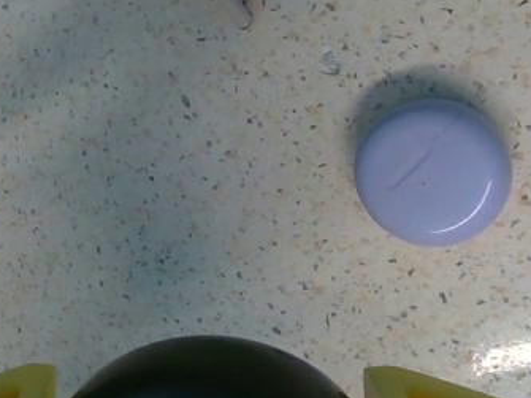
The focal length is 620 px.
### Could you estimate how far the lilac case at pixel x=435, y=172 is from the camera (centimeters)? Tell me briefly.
From the lens, the lilac case at pixel x=435, y=172 is about 20 centimeters away.

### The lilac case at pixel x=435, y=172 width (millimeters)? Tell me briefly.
To fit around the lilac case at pixel x=435, y=172, the fingers should spread 47 millimeters.

